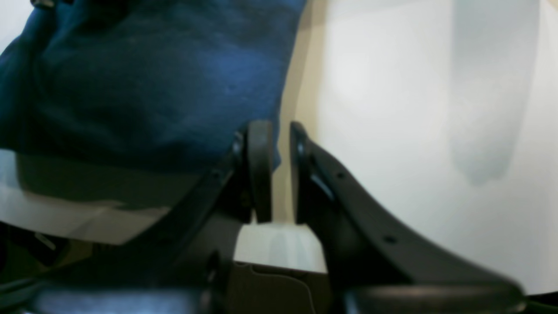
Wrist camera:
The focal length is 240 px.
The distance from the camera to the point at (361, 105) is 21 centimeters.
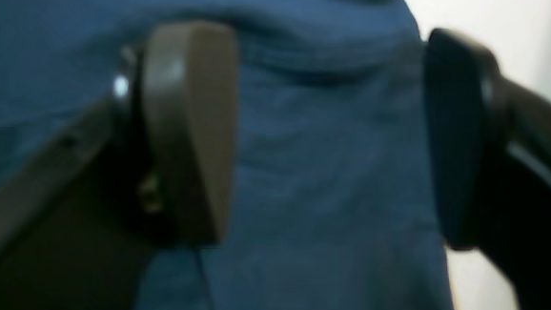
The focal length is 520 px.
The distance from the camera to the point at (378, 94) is 22 centimeters.
